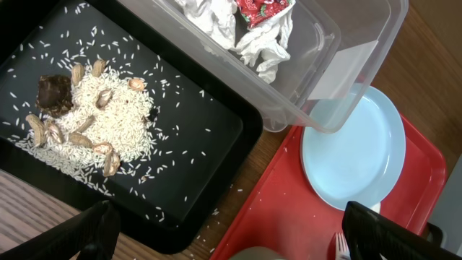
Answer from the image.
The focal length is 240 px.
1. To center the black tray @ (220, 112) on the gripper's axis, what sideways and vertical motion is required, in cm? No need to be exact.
Move the gripper 1 cm left and 4 cm down.
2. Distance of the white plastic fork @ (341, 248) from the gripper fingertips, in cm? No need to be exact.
I estimate 33 cm.
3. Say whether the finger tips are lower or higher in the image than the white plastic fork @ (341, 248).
The finger tips are higher in the image.
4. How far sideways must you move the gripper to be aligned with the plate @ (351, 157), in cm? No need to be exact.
Something like 18 cm right.
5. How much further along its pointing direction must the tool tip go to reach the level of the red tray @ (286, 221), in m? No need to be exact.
Close to 0.17 m.
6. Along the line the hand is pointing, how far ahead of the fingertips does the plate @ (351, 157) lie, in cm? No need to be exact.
Approximately 23 cm.
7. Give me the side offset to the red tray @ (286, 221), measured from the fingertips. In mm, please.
About 77 mm right.
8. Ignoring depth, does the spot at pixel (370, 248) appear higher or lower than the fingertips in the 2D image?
In the 2D image, the spot at pixel (370, 248) appears lower than the fingertips.
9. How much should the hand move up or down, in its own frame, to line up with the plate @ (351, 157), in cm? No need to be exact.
The up/down offset of the plate @ (351, 157) from the tool axis, in the end effector's frame, is 12 cm down.
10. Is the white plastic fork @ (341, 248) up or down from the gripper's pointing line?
It's down in the gripper's frame.
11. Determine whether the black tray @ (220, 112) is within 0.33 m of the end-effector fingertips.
yes
